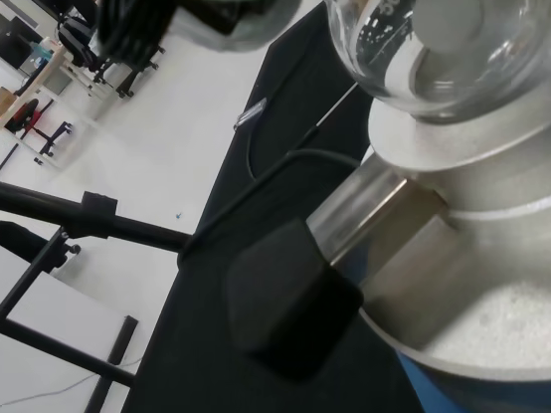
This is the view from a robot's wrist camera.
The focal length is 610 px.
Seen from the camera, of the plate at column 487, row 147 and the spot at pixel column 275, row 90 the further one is the spot at pixel column 275, row 90.
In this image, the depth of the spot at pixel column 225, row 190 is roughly 55.0 cm.
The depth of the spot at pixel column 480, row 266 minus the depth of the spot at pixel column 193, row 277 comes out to -34.4 cm.
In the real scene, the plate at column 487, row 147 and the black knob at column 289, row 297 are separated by 5.8 cm, point to point.
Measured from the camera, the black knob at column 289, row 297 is 14.7 cm away.
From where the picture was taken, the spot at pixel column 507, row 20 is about 12.0 cm away.
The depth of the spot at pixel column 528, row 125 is 11.6 cm.
